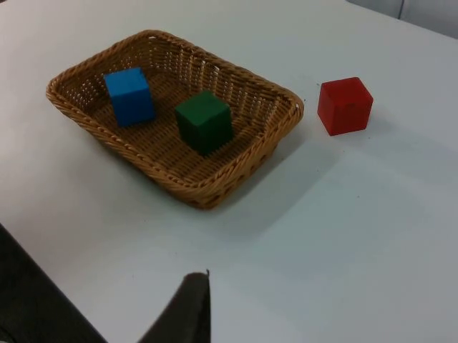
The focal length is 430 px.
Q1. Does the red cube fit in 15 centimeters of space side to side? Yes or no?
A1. yes

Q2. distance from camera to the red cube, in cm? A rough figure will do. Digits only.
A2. 52

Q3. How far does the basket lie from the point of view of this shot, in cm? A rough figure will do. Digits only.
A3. 46

